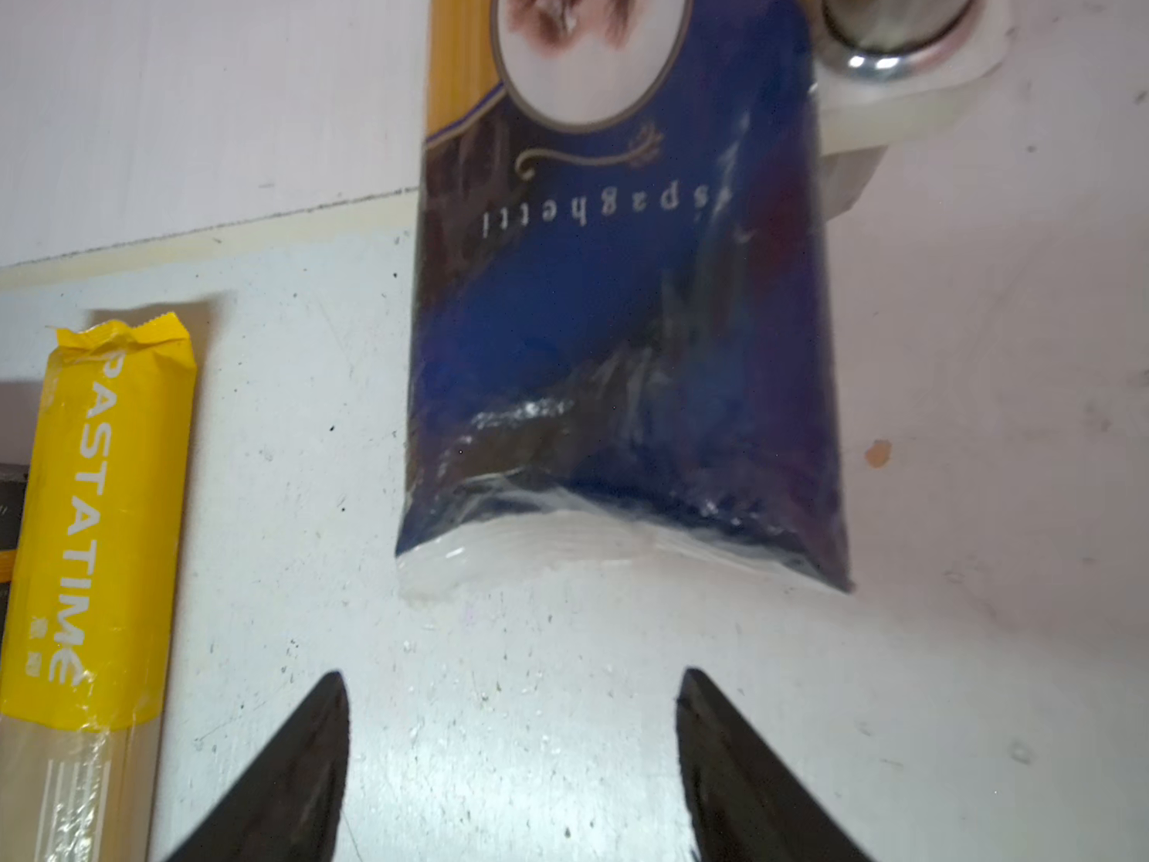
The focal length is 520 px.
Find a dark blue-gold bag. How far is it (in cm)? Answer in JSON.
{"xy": [618, 303], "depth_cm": 9.2}
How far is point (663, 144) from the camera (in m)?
0.096
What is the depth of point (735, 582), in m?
0.160
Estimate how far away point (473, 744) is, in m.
0.176
